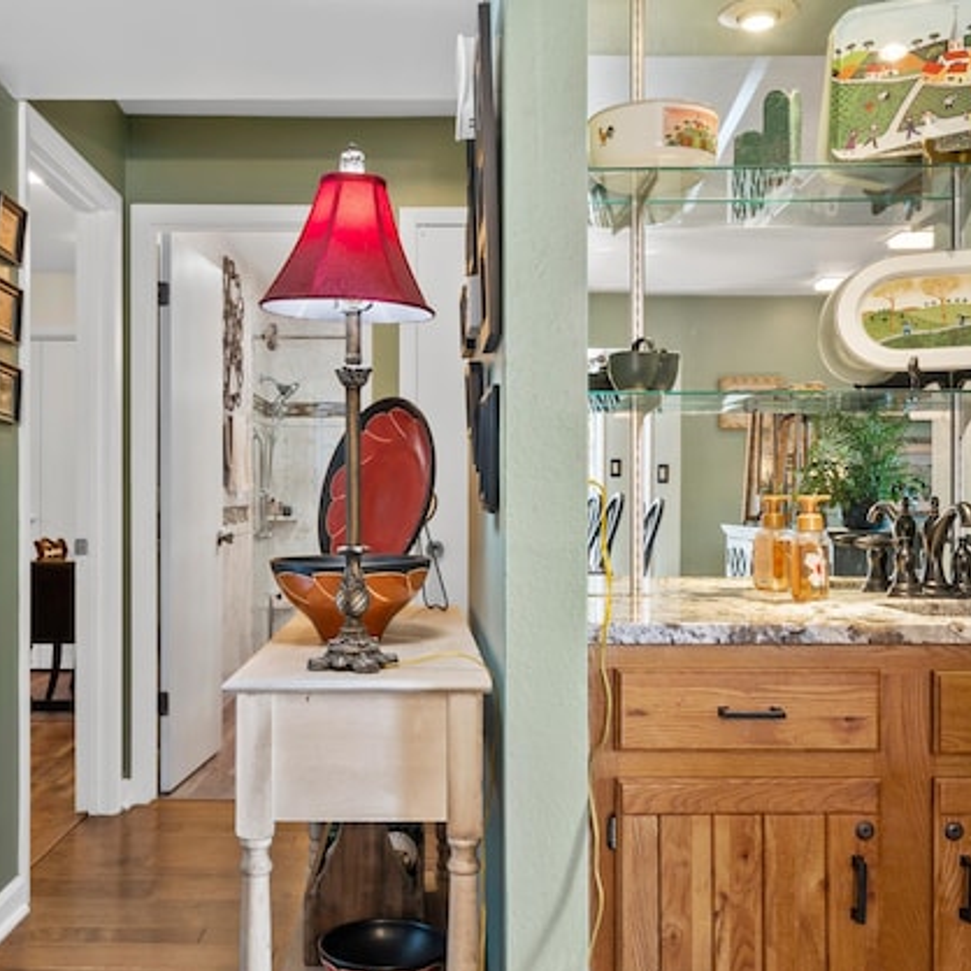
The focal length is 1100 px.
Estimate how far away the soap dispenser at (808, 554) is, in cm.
212.5
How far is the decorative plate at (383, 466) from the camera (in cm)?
244.1
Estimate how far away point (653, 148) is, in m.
2.057
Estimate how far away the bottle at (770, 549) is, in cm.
218.6
